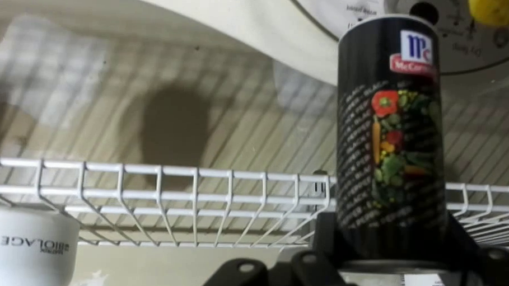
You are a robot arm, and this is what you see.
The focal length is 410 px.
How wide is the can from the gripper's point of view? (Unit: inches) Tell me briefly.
That'd be about 1.5in.

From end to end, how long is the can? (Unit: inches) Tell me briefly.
That's around 3.5in.

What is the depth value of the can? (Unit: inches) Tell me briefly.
Looks like 5.4in.

